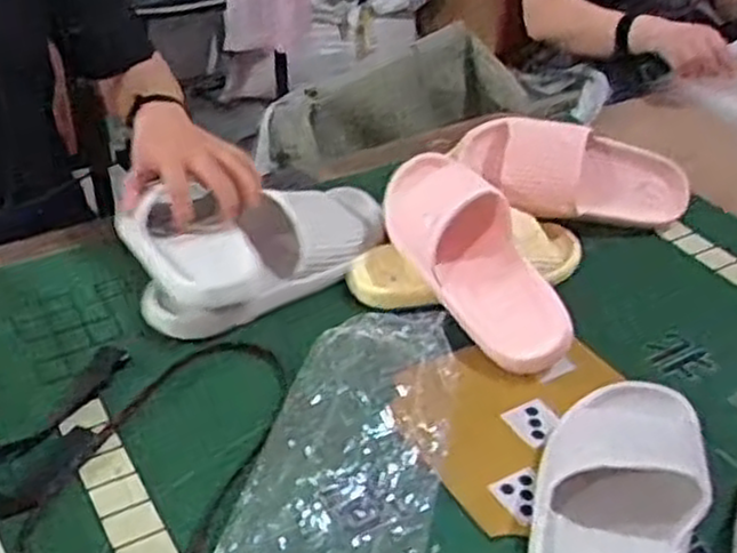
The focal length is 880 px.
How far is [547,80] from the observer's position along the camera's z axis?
4.569 ft

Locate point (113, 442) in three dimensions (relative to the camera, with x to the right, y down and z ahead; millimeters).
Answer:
(-203, 133, 697)

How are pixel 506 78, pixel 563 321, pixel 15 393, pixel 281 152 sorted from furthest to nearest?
pixel 506 78
pixel 281 152
pixel 563 321
pixel 15 393

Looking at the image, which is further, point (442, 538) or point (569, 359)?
point (569, 359)

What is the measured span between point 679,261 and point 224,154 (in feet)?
1.63

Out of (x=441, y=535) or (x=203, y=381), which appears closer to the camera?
(x=441, y=535)

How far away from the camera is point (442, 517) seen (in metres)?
0.66

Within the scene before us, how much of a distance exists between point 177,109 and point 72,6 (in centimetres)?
22.4

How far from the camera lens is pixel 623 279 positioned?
98.2cm

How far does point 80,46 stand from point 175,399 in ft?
1.72

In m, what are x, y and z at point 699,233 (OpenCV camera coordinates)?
(0.356, -0.046, 0.957)

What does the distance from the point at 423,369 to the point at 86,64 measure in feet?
1.95

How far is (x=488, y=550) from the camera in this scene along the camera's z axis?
2.091 ft

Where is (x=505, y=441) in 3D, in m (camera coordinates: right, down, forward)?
(0.114, 0.137, 0.737)

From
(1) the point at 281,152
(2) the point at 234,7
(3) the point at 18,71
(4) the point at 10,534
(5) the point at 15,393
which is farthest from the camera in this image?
(2) the point at 234,7

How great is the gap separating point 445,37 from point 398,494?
0.94m

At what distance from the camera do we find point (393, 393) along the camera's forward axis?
0.74 m

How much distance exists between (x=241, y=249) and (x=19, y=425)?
0.834 feet

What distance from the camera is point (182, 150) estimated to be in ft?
2.93

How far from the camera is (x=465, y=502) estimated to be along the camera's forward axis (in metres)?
0.68

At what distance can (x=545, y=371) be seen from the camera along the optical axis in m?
0.80

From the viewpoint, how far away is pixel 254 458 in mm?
665

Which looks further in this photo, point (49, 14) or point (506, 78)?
point (506, 78)
